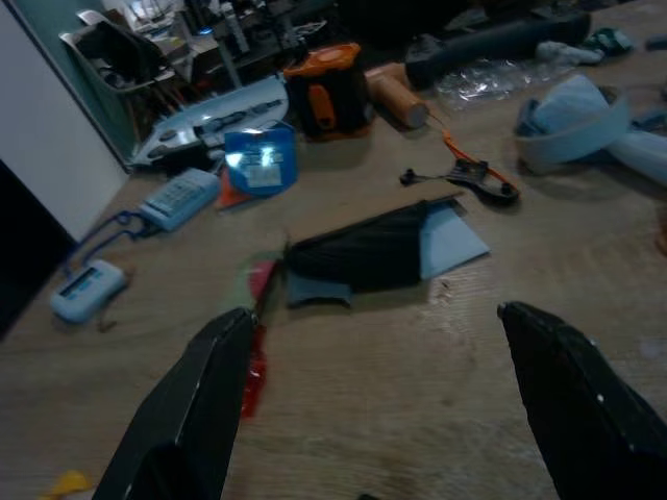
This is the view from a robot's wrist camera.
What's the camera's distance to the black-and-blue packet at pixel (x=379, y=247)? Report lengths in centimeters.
Approx. 28.8 cm
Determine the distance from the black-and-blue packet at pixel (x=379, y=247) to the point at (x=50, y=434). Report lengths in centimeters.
Approx. 25.7 cm
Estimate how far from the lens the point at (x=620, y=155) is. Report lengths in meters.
Approx. 0.303 m
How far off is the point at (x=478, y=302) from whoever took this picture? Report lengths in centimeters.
Approx. 26.8 cm
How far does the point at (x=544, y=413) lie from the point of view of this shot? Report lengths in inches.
Approx. 3.4 in
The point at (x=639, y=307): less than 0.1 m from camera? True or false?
False
